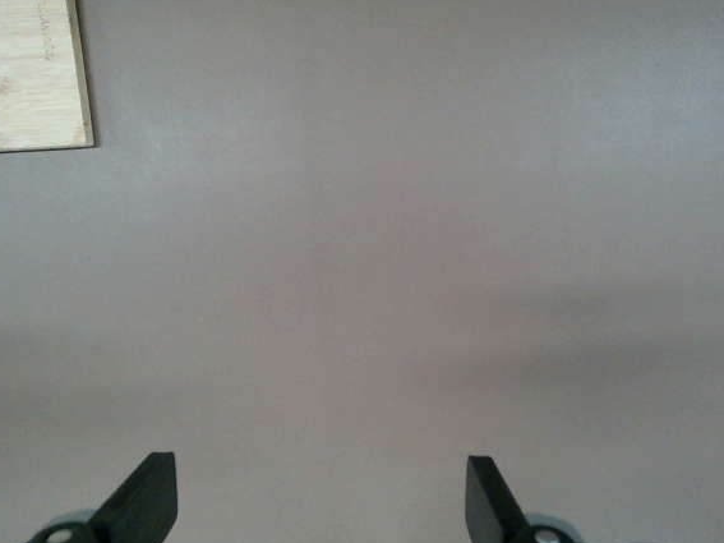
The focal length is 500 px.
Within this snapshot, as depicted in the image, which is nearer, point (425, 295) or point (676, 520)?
point (425, 295)

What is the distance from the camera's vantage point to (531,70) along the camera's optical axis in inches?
20.96

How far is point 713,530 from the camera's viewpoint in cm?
61.5

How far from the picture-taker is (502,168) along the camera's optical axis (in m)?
0.549

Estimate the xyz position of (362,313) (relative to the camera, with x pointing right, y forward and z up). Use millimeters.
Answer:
(0, 576, -49)

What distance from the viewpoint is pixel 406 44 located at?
0.529 meters

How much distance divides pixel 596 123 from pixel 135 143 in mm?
506

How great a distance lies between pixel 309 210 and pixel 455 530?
17.42 inches

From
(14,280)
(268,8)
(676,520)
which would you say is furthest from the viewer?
(676,520)

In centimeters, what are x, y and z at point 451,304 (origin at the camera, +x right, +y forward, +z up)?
(10.3, 57.3, -3.9)

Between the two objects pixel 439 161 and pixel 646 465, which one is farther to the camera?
pixel 646 465

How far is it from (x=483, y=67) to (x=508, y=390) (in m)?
0.368

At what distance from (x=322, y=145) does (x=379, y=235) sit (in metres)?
0.118

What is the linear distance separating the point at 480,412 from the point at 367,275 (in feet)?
0.712

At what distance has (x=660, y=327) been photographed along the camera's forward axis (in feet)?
1.886

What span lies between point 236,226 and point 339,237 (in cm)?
11.6

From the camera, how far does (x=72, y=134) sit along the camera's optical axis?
53.4 centimetres

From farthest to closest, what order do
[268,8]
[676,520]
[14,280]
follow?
1. [676,520]
2. [14,280]
3. [268,8]

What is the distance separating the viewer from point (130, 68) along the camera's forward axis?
53.5cm

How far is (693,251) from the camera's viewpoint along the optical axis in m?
0.560

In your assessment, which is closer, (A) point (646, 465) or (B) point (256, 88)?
(B) point (256, 88)

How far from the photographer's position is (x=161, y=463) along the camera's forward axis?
0.476 feet

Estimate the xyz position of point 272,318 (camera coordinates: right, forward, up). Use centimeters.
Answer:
(-10.5, 57.8, -5.6)
